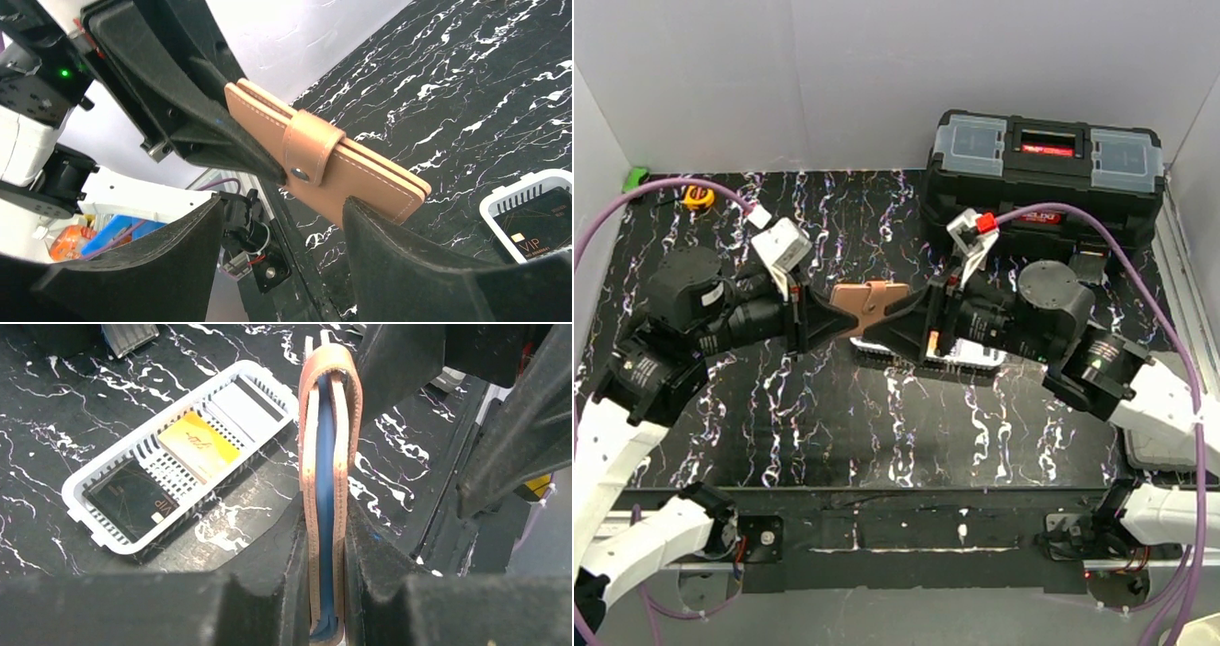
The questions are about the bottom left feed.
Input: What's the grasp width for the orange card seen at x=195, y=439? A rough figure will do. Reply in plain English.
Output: The physical width of the orange card seen at x=195, y=439 comes out to 2 in.
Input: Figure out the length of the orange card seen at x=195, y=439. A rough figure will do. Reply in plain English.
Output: Measured end to end, the orange card seen at x=195, y=439 is approximately 3 in.
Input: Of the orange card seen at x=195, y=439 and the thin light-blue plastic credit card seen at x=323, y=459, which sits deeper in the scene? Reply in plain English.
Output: In terms of distance to the camera, between the orange card seen at x=195, y=439 and the thin light-blue plastic credit card seen at x=323, y=459 the larger belongs to the orange card.
